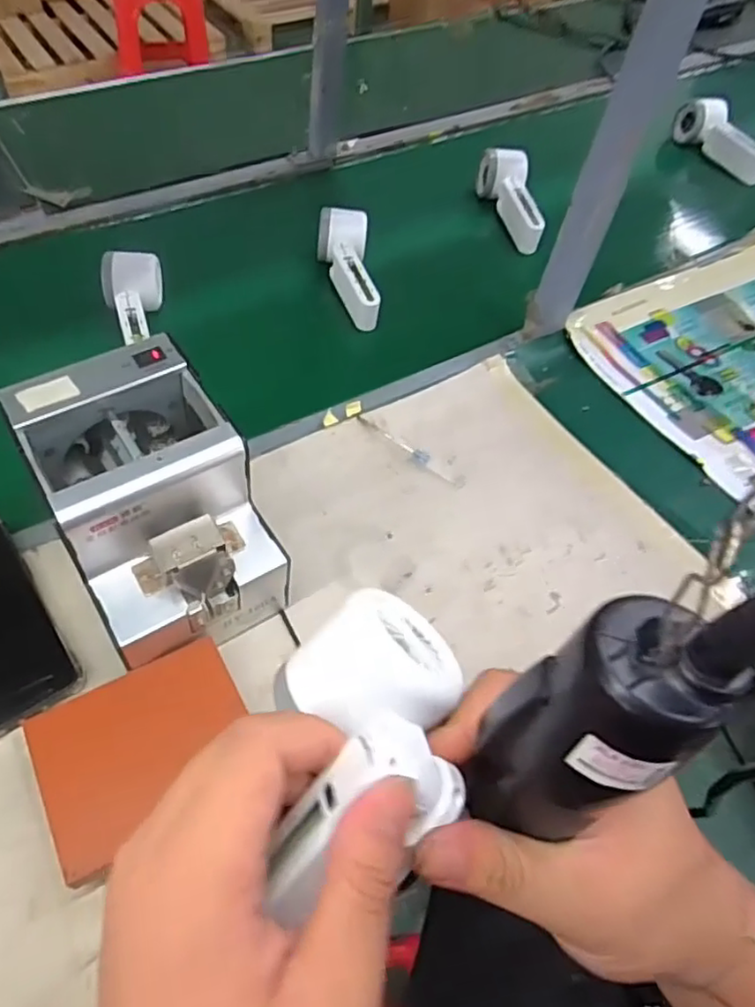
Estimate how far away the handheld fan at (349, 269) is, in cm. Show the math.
Edges: (337, 207), (358, 330)
True size ≈ 14.2 cm
Size in the image = √((358 − 337)² + (330 − 207)²) = 125 px
Focal length ≈ 640 px
Depth = focal length × true size ÷ size in the image = 640 × 14.2 ÷ 125 = 72.7 cm
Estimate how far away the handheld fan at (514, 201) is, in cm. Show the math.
Edges: (495, 148), (523, 255)
True size ≈ 14.5 cm
Size in the image = √((523 − 495)² + (255 − 148)²) = 111 px
Depth = focal length × true size ÷ size in the image = 640 × 14.5 ÷ 111 = 83.6 cm
